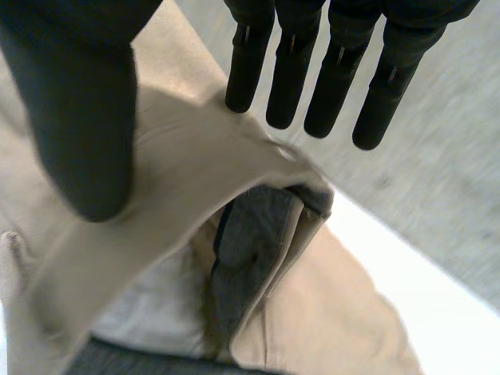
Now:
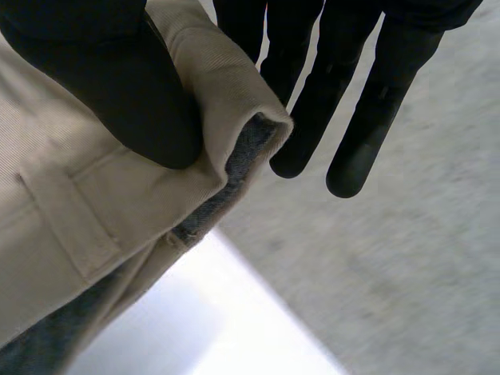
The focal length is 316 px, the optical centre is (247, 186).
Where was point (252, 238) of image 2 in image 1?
[359, 180]
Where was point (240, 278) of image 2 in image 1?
[357, 215]
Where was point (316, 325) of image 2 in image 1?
[434, 251]
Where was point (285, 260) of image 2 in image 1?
[395, 195]
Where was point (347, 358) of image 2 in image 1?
[470, 278]
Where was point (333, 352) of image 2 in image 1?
[454, 274]
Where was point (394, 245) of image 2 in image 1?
out of view
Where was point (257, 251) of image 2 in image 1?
[366, 191]
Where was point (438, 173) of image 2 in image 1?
out of view
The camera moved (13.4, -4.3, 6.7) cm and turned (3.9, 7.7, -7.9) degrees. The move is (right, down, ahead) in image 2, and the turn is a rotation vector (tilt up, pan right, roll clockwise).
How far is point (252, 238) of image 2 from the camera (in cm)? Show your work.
In image 1: (359, 180)
Lens distortion: small
Without the rotation = (359, 180) rotated by (-3.9, -7.7, 7.9) degrees = (312, 213)
Shift in x = 312 - 252 = 60 px
Pixels from centre = 312 - 247 = 65 px
Depth = (focal length * move right - pixels from centre * move ahead) / shift = (316 * 13.4 - 65 * 6.7) / 60 = (4234.4 - 435.5) / 60 = 3798.9 / 60 = 63.3 cm
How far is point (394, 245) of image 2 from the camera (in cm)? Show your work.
In image 1: out of view, so can't triangulate
Estimated depth: about 53.7 cm
